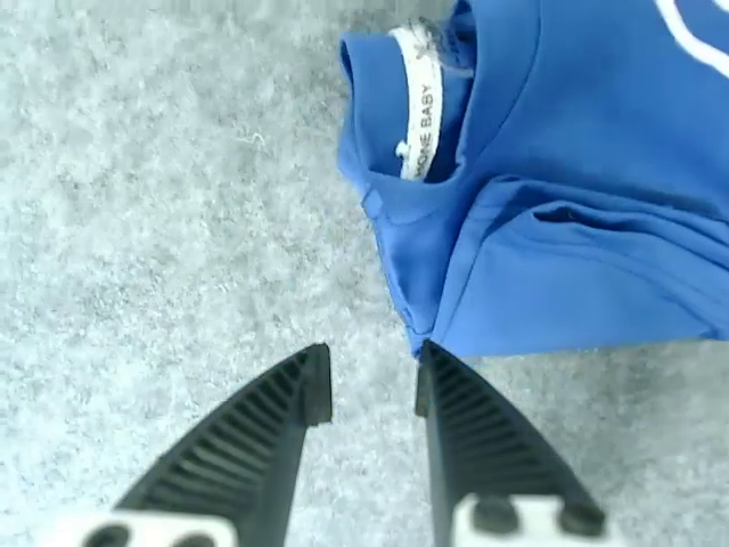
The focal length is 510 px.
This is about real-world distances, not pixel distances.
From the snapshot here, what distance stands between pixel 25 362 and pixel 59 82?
116 mm

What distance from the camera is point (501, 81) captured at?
0.160 m

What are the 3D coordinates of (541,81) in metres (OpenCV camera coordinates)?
(0.059, -0.063, 0.168)

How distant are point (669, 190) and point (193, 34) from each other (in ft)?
0.584

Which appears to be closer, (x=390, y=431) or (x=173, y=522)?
(x=173, y=522)

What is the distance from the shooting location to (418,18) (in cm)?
17.3

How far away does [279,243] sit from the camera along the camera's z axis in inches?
7.66

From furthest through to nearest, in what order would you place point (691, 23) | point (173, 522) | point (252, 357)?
point (252, 357) → point (691, 23) → point (173, 522)

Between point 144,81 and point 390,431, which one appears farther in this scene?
point 390,431

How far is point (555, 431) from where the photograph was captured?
0.756ft

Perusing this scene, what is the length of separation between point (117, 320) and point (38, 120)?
3.14 inches

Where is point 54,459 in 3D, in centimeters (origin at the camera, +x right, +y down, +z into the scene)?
(-13.8, 8.3, 23.3)

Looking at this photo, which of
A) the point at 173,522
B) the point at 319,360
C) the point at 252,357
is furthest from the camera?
the point at 252,357

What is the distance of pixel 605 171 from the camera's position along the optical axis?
7.34 inches

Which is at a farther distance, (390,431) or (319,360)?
(390,431)

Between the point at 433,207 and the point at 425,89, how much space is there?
39 mm

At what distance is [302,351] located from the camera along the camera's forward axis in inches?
5.07

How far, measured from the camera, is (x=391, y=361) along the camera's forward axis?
0.211 metres

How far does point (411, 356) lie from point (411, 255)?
0.048 meters

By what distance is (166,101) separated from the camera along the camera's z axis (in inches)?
7.10

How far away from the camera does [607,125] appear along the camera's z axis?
18.2 centimetres

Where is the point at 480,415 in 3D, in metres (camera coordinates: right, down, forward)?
(0.024, 0.028, 0.103)

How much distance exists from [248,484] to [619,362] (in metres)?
0.183
